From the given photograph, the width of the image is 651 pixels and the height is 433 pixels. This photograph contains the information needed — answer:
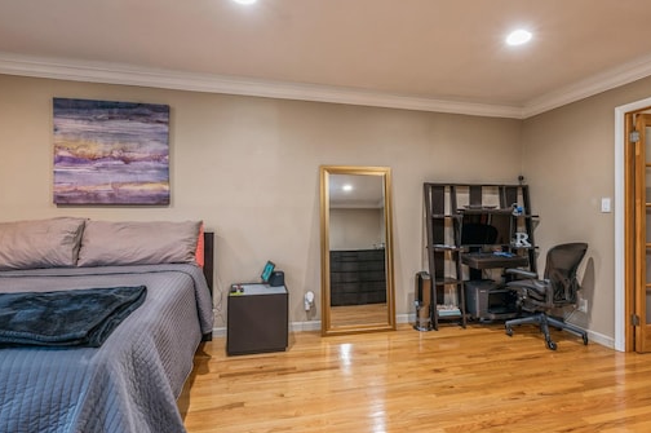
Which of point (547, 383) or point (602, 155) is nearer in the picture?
point (547, 383)

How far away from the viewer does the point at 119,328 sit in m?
1.41

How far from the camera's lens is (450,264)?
384 cm

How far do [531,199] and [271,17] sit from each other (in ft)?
11.1

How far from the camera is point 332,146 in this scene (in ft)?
11.8

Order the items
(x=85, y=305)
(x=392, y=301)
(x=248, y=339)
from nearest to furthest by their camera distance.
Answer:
(x=85, y=305)
(x=248, y=339)
(x=392, y=301)

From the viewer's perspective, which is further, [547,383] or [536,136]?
[536,136]

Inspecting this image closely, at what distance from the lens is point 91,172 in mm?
3027

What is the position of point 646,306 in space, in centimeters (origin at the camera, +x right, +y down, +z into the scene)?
(276, 78, 294)

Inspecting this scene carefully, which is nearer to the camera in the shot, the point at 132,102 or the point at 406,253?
the point at 132,102

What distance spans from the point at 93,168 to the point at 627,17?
4.06 metres

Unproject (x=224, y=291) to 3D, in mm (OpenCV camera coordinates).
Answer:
(-945, 701, 3328)

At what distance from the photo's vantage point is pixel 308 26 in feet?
7.73

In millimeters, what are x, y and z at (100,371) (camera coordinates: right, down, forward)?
(-722, 498, 1156)

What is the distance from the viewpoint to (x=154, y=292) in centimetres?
198

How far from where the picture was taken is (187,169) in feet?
10.7

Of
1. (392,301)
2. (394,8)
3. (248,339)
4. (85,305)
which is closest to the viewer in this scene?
(85,305)

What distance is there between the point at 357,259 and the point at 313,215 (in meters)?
0.64

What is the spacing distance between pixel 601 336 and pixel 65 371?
3.89 meters

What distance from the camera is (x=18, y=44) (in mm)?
2675

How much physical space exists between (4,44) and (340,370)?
3.49 m

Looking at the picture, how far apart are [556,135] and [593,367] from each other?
229cm

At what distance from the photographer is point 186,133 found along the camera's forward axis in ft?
10.7
